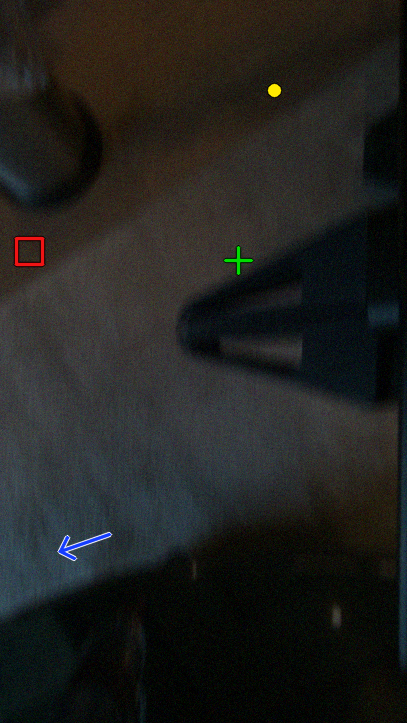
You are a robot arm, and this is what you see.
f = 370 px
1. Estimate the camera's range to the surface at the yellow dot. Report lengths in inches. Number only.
26.2
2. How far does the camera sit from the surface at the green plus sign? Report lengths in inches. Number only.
26.2
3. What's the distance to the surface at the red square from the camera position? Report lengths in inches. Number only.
28.1
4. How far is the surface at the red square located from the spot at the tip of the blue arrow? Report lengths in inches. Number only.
22.8
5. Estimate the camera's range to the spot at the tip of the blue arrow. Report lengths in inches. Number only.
27.4
